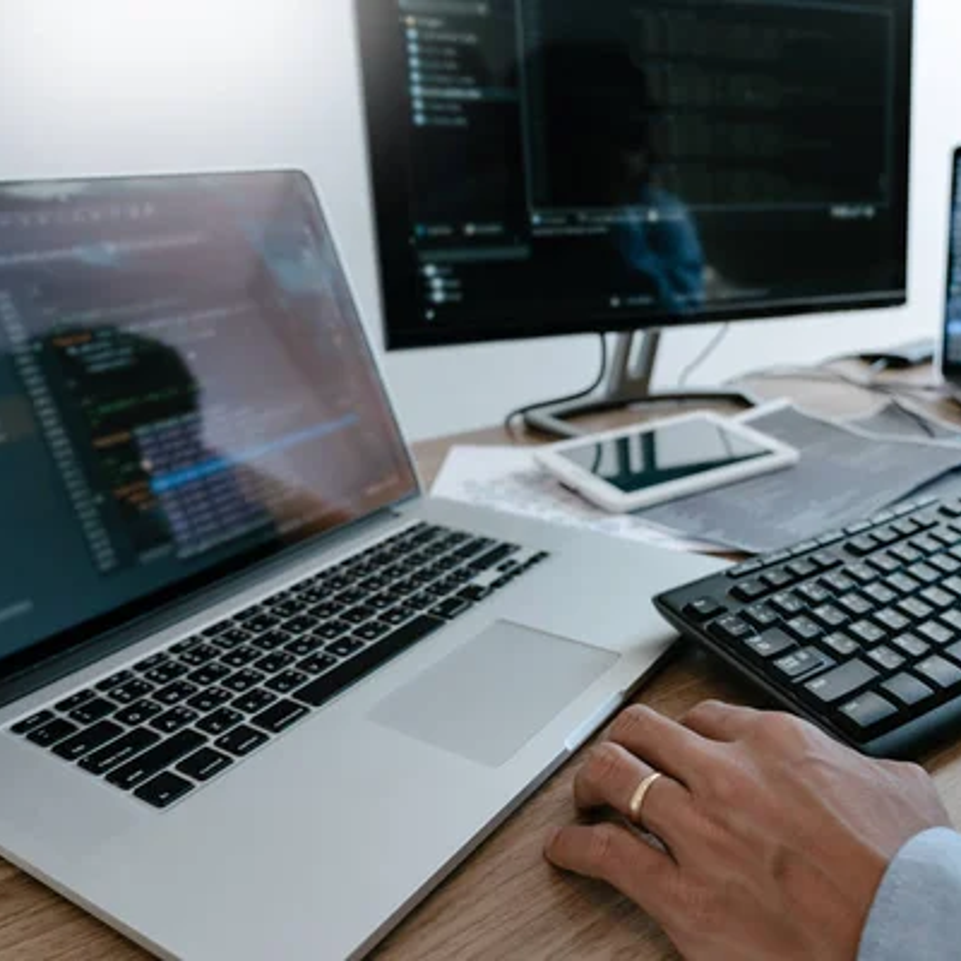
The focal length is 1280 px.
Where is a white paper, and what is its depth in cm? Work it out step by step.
Pixel: (539, 496)
Opposite edges: (445, 464), (717, 548)
Size in pixels = √((717 - 445)² + (548 - 464)²) = 285 px
Actual size ≈ 19.9 cm
Depth = focal length × actual size / size in pixels = 1280 × 19.9 / 285 = 89.4 cm
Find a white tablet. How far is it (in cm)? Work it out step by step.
Pixel: (664, 460)
Opposite edges: (546, 469), (794, 450)
Size in pixels = √((794 - 546)² + (469 - 450)²) = 249 px
Actual size ≈ 17.5 cm
Depth = focal length × actual size / size in pixels = 1280 × 17.5 / 249 = 90.0 cm
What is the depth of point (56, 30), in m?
0.816
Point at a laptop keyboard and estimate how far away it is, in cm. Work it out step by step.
Pixel: (270, 664)
Opposite edges: (63, 760), (544, 553)
Size in pixels = √((544 - 63)² + (760 - 553)²) = 524 px
Actual size ≈ 25.2 cm
Depth = focal length × actual size / size in pixels = 1280 × 25.2 / 524 = 61.6 cm
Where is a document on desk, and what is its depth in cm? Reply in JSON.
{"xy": [825, 476], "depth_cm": 89.1}
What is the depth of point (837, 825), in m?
0.521
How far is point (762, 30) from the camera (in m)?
0.996
